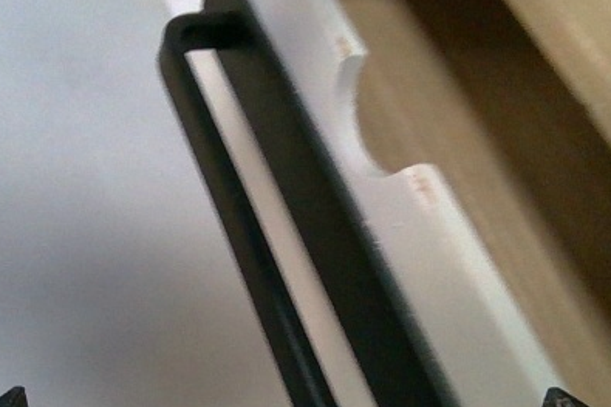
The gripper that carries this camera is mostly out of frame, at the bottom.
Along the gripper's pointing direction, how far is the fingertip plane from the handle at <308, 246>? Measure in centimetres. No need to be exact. 10 cm
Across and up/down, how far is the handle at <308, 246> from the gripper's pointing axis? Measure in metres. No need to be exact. Right 0.02 m, down 0.02 m
